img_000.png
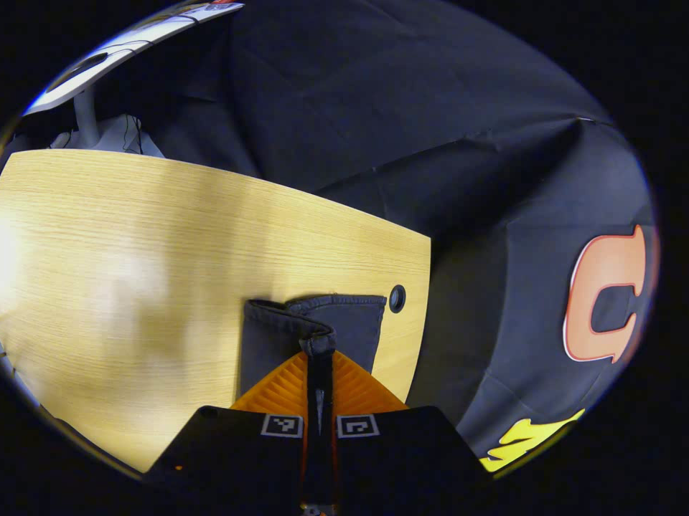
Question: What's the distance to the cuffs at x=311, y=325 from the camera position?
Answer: 15.4 cm

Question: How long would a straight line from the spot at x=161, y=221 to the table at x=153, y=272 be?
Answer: 5.3 cm

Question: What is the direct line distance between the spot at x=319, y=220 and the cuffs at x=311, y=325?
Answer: 16.9 cm

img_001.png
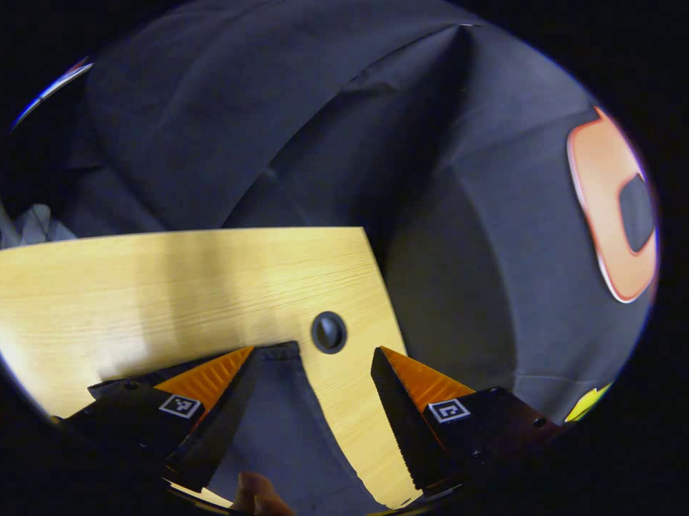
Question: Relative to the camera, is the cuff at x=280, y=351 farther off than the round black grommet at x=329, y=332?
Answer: nope

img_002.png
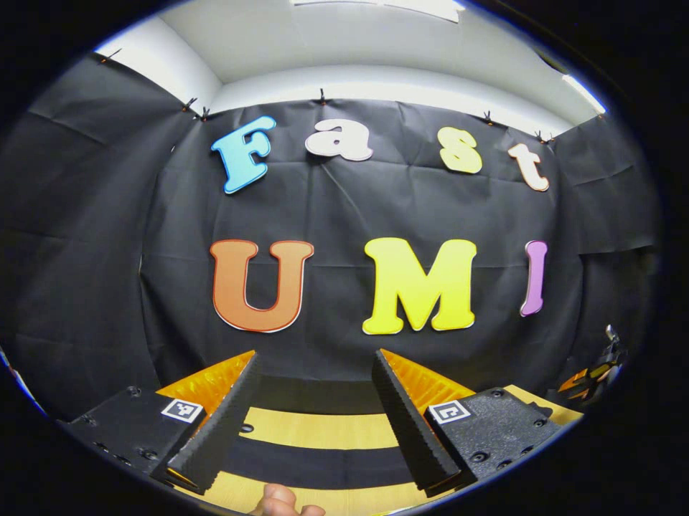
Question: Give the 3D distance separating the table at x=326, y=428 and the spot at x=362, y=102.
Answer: 112.7 cm

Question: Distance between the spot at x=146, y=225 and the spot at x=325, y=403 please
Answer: 77.5 cm

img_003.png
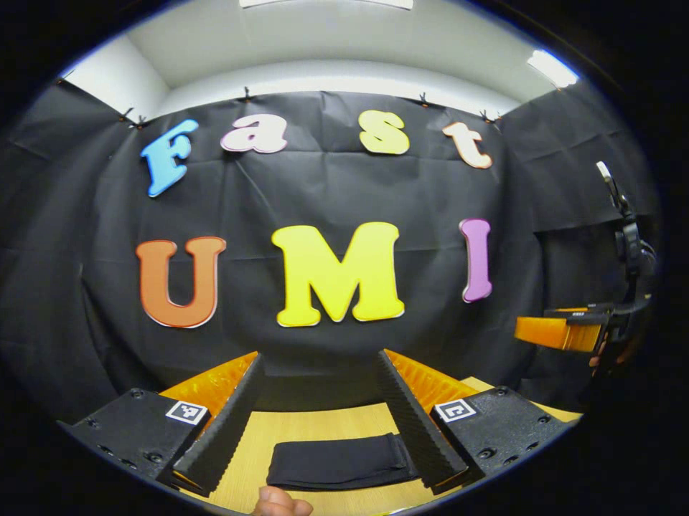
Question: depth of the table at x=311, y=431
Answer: 41.6 cm

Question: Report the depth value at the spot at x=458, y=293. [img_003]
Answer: 64.7 cm

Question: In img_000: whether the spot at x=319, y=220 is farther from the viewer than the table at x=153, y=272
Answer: yep

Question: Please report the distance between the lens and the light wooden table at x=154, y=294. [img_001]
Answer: 13.3 cm

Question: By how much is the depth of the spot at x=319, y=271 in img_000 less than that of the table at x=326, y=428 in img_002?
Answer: 15.7 cm

